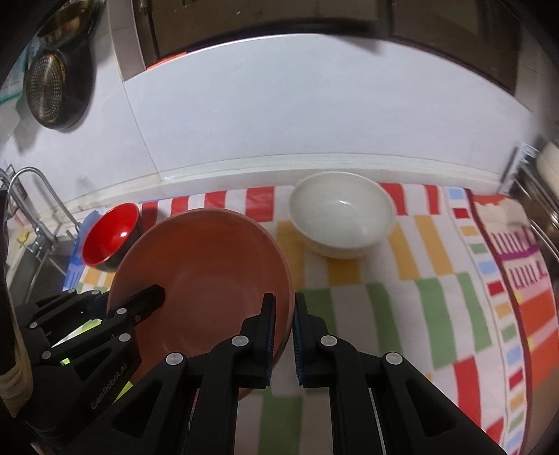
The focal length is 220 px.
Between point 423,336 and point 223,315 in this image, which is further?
point 423,336

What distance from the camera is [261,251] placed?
124 mm

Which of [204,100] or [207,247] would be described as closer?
[207,247]

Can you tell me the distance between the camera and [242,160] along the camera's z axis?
0.292 m

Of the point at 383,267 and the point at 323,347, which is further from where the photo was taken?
the point at 383,267

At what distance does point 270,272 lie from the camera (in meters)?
0.124

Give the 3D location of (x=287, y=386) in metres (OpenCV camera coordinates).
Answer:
(0.004, 0.124, 0.154)

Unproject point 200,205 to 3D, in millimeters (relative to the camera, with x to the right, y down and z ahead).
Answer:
(-120, -51, 296)

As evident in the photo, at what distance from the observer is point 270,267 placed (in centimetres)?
12.3

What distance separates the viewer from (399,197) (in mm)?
271

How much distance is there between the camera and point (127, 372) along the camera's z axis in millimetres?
67

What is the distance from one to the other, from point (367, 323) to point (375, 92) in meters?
0.264

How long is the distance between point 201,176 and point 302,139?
0.159 m

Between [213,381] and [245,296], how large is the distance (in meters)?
0.085

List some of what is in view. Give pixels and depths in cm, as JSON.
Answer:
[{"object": "white bowl", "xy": [341, 215], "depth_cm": 25.6}, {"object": "striped cloth", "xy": [437, 308], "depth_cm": 17.9}]

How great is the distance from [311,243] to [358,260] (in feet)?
0.211

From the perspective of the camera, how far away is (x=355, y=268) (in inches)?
8.68

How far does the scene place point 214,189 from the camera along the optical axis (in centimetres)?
30.8
